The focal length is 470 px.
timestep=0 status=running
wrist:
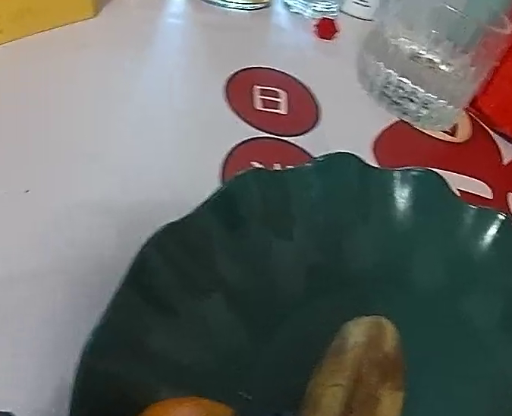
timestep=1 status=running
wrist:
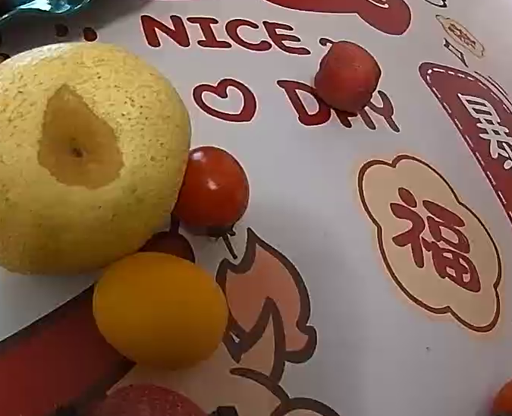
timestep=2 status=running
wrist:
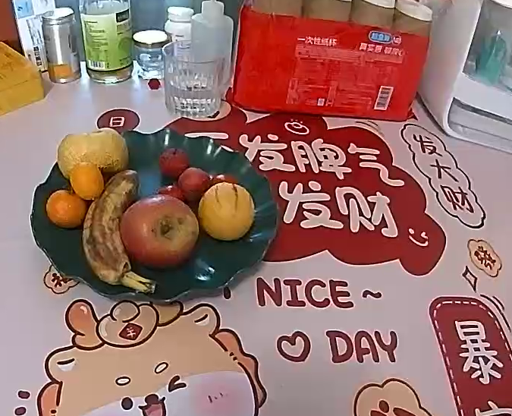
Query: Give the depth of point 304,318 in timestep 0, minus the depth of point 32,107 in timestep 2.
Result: -43.9cm
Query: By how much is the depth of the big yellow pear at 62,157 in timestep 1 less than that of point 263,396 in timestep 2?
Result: 23.5cm
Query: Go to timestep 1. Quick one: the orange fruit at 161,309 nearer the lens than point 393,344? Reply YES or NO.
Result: YES
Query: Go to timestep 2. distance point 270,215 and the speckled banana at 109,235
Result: approximately 15.8cm
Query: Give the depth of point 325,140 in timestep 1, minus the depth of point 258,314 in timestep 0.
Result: 5.3cm
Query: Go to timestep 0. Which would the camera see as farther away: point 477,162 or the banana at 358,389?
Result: point 477,162
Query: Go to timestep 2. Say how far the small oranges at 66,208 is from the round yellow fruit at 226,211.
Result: approximately 15.0cm
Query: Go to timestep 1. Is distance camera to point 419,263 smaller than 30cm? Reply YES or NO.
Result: YES
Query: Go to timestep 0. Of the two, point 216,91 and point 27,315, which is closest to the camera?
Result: point 27,315
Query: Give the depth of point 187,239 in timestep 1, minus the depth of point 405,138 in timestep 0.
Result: -11.8cm
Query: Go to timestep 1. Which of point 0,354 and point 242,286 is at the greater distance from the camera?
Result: point 242,286
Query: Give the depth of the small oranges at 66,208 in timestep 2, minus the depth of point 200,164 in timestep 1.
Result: 26.4cm
